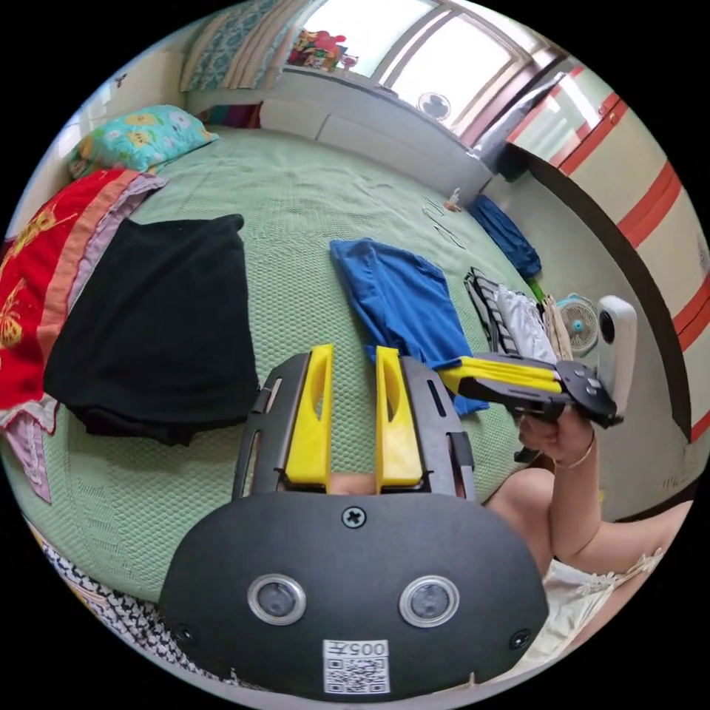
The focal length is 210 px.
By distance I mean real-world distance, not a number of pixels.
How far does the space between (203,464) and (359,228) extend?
56.3 centimetres

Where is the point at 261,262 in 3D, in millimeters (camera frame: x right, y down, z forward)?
(-160, -162, 301)

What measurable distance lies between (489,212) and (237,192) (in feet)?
6.228

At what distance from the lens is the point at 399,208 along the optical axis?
723 millimetres

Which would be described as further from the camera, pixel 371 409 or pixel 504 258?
pixel 504 258

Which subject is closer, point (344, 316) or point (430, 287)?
point (344, 316)

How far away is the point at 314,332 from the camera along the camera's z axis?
0.946ft

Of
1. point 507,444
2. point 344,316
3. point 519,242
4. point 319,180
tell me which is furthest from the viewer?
point 519,242

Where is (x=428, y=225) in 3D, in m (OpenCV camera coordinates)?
(0.295, -0.565, 0.736)

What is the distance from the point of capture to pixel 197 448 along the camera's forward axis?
181mm

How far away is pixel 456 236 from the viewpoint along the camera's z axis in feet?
2.740

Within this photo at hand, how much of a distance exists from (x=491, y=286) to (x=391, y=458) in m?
0.689

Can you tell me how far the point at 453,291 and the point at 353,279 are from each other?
1.145 feet

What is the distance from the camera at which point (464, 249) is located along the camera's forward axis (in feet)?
2.510

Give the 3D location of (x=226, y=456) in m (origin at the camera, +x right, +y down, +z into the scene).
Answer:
(-0.148, 0.108, 0.192)

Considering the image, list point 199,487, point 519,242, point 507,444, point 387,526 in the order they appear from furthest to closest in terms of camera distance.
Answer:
1. point 519,242
2. point 507,444
3. point 199,487
4. point 387,526

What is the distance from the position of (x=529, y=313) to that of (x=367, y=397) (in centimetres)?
67.4

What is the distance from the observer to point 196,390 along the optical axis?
17.1 centimetres

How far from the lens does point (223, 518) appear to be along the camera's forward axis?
0.042 meters

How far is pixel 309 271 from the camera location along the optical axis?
0.332 metres

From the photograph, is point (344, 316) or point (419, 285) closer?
point (344, 316)

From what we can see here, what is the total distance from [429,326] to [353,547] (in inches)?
15.39

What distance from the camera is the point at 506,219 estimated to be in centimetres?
120.3
